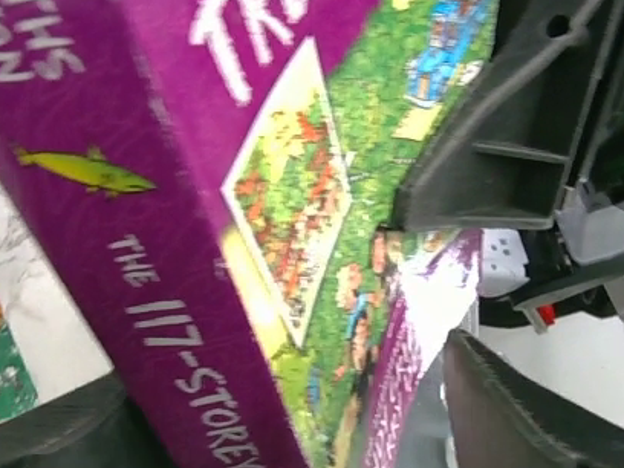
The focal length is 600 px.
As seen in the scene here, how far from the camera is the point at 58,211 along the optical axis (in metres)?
0.073

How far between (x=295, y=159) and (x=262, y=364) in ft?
0.110

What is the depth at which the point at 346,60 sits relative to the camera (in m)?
0.114

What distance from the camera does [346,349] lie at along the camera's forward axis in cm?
12.8

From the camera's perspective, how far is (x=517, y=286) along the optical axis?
1.780 feet

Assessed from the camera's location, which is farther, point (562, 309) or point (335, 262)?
point (562, 309)

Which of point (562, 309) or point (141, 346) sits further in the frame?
point (562, 309)

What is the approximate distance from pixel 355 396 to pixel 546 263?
1.522 feet

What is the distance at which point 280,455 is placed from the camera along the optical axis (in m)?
0.105

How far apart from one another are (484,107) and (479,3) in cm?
2.9

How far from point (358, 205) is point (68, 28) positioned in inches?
3.13

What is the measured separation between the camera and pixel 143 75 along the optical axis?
64mm

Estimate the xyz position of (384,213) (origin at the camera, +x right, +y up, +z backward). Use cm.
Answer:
(1.8, 0.5, -14.8)

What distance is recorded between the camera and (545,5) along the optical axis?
18.1 centimetres

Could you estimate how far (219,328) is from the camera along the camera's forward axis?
0.086 metres

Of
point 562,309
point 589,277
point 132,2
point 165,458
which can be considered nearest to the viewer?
point 132,2

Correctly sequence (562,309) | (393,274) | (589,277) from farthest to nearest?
(562,309)
(589,277)
(393,274)

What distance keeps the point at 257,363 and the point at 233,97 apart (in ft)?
0.128

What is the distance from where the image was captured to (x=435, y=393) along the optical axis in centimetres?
84.1

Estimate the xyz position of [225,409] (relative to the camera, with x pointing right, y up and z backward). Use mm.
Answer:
(-14, -28, -96)

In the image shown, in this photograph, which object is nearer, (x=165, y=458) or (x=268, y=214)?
(x=268, y=214)

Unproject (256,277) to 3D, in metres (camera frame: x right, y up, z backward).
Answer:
(-0.008, -0.006, -0.087)

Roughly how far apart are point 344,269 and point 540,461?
0.062 m
